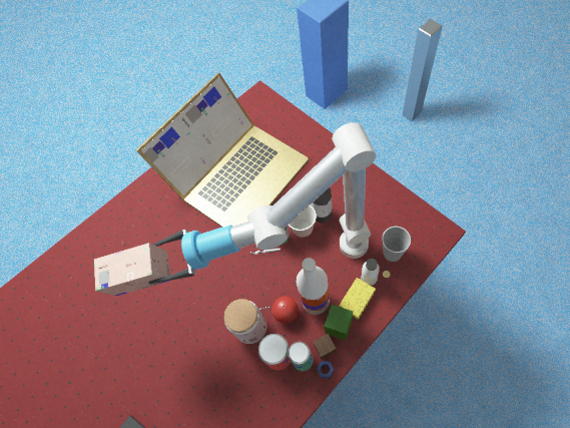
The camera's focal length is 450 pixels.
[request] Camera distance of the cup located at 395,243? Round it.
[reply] 1.3 meters.
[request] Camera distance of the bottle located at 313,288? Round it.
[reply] 1.1 meters.
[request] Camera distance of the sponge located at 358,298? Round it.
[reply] 1.2 meters.
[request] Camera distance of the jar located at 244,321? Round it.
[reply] 1.1 meters.
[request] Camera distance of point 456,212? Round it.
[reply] 2.2 meters.
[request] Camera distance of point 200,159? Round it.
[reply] 1.5 meters.
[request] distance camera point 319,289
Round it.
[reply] 1.1 meters.
